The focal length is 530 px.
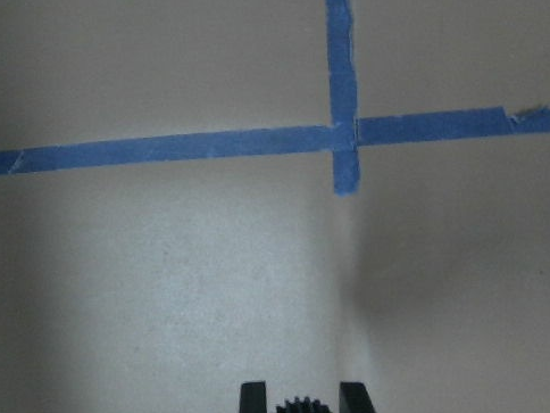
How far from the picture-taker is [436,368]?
0.200 metres

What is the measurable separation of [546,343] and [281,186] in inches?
4.43

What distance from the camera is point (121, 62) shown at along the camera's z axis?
0.696ft

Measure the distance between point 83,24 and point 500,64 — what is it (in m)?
0.159

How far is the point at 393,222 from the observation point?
0.198m

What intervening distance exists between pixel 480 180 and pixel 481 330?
0.056 m

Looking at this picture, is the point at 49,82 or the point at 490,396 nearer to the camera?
the point at 490,396

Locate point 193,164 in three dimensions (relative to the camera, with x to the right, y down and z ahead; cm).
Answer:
(-3.2, -1.7, 21.1)

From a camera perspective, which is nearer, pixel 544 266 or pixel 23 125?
pixel 544 266

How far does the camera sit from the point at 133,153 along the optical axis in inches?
8.46

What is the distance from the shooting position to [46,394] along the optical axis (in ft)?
0.772

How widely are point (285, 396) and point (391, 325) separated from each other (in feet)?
0.172

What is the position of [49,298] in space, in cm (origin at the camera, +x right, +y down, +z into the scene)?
(-9.9, 4.1, 23.0)

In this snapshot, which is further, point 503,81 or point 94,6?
point 94,6

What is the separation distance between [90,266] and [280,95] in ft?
0.355

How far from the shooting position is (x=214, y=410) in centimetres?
22.0

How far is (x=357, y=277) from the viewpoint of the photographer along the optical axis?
0.203 meters

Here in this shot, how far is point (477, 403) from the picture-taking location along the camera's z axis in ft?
0.652

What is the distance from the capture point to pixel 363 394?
146mm

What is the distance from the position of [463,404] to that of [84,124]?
7.34 inches

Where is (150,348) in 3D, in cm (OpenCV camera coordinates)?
(-5.3, 6.1, 22.3)
